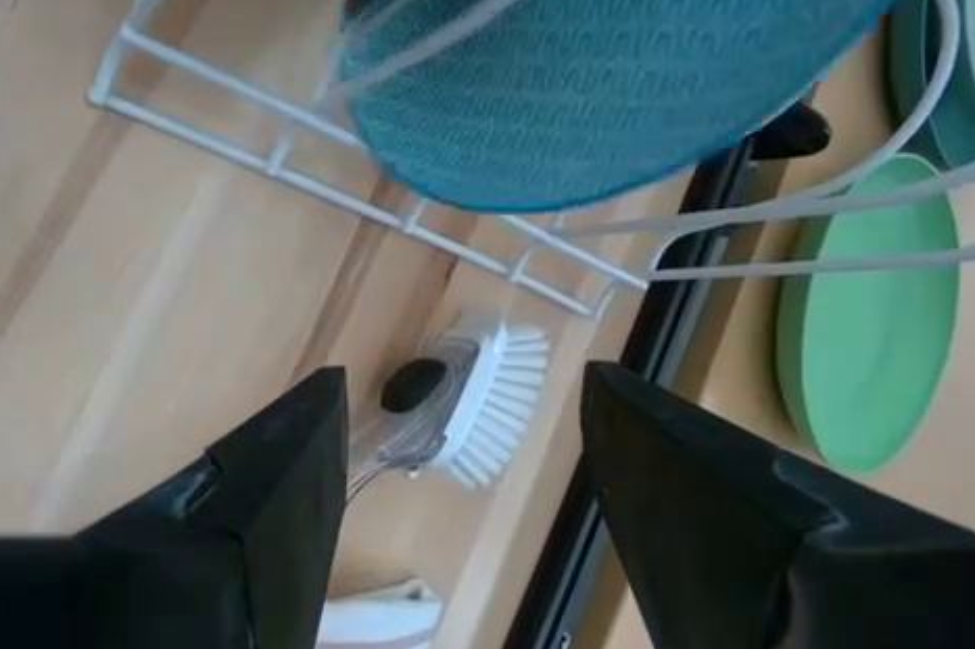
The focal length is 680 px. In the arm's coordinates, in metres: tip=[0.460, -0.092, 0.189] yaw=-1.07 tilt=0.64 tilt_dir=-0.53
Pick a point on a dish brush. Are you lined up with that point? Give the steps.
Dish brush: pixel (458, 405)
Going straight down, the gripper lands at: (160, 314)
Offset right in the image ≈ 0.126 m
Offset up in the image ≈ -0.045 m
Image right, in the arm's axes = (cos(yaw), sin(yaw)) = (cos(-1.07), sin(-1.07)) = (0.480, -0.877)
Image up, in the arm's axes = (-sin(yaw), cos(yaw)) = (0.877, 0.480)
Move = offset right * image right + offset up * image up = 0.126 * (0.480, -0.877) + (-0.045) * (0.877, 0.480) = (0.021, -0.132) m
Target = tip + move = (0.460, -0.092) + (0.021, -0.132) = (0.481, -0.224) m
Distance to move = sqrt(0.021^2 + (-0.132)^2) = 0.134 m
Lined up (within 0.02 m)? 0.134 >= 0.02, so no
